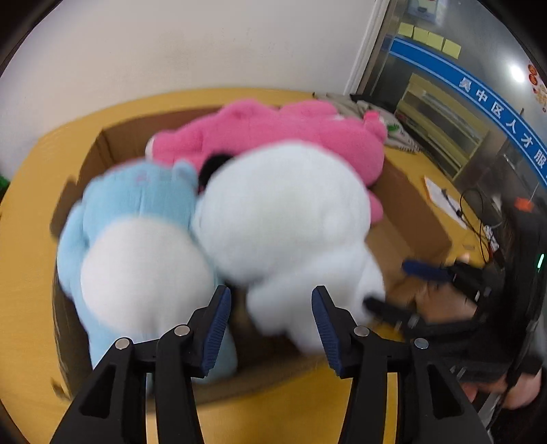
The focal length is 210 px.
Say the depth of the open cardboard box at <410, 205>. In centimeters, please. Number only.
=> 28.5
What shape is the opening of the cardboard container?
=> It is roughly rectangular.
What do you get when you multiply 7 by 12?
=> Multiplying 7 by 12 gives 84.
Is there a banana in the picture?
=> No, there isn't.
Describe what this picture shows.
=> An open cardboard box holding pink, white and light blue plush toys sits on a light wooden surface, with dark gripper parts at the bottom and cables and equipment to the right.
